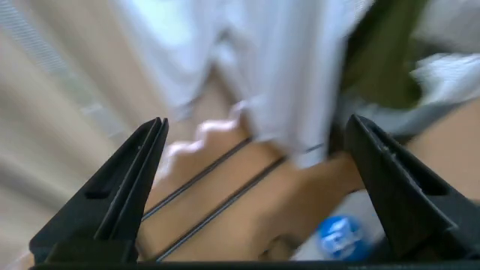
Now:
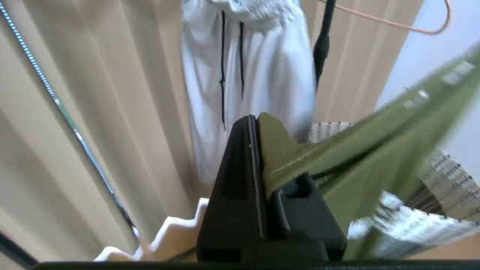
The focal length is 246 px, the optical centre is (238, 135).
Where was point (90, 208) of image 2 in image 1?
[77, 140]
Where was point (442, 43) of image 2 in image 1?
out of view
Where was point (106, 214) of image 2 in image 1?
[98, 144]
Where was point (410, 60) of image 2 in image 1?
out of view
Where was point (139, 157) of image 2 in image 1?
[113, 70]
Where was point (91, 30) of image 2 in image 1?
out of view
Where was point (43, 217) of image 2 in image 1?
[27, 155]
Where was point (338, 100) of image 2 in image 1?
out of view
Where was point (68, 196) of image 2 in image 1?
[46, 127]
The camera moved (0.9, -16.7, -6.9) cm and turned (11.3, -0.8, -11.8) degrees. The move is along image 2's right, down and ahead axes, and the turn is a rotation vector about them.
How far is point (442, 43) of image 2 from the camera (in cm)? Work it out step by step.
In image 1: out of view, so can't triangulate
Estimated depth ≈ 105.4 cm
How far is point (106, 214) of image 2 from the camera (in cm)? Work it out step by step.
In image 1: (98, 144)
Lens distortion: small
With the camera's turn undone = (98, 144) rotated by (-11.3, 0.8, 11.8) degrees = (97, 164)
Disparity in y = 164 − 214 = -50 px
Pixels from centre = 164 − 135 = 29 px
Depth = (focal length × move down − pixels from centre × move ahead) ÷ disparity = (246 × (-16.7) − 29 × (-6.9)) ÷ (-50) = (-4108.2 − (-200.1)) ÷ (-50) = -3908.1 ÷ (-50) = 78.2 cm
